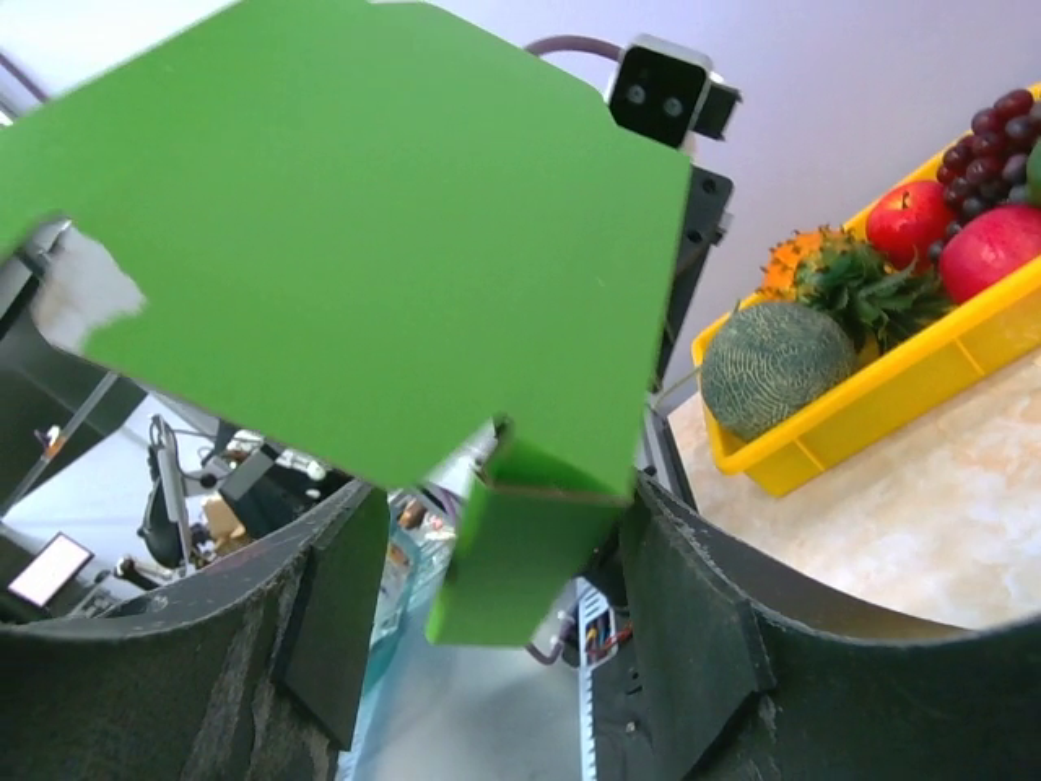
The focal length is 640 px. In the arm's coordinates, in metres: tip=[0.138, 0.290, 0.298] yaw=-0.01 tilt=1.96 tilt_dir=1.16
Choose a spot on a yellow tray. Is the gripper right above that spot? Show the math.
Yellow tray: at (993, 329)
Where the gripper would land: (504, 482)
Gap right in the picture ≈ 0.217 m
Gap up in the picture ≈ 0.273 m
Picture right, in the arm's axes = (cos(yaw), sin(yaw)) = (cos(-0.01), sin(-0.01)) = (1.000, -0.010)
Picture up, in the arm's axes = (-sin(yaw), cos(yaw)) = (0.010, 1.000)
Move = gap right × picture right + gap up × picture up = 0.217 × (1.000, -0.010) + 0.273 × (0.010, 1.000) = (0.220, 0.271) m
Goal = tip + move = (0.138, 0.290) + (0.220, 0.271) = (0.358, 0.561) m
Distance to move = √(0.220² + 0.271²) = 0.349 m
Lined up (within 0.02 m)? 0.349 ≥ 0.02, so no
